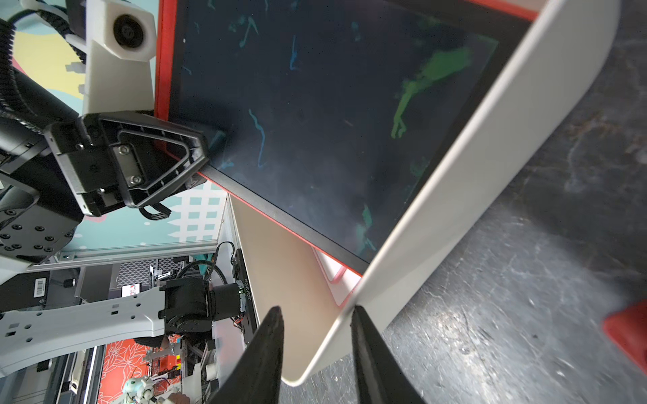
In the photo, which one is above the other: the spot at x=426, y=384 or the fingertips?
the fingertips
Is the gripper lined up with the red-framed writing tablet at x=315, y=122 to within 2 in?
no
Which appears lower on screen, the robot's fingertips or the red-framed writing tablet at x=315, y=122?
the robot's fingertips
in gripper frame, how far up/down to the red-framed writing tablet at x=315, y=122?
up: 6.7 cm
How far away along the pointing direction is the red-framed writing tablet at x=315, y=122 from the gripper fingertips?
6.2 cm
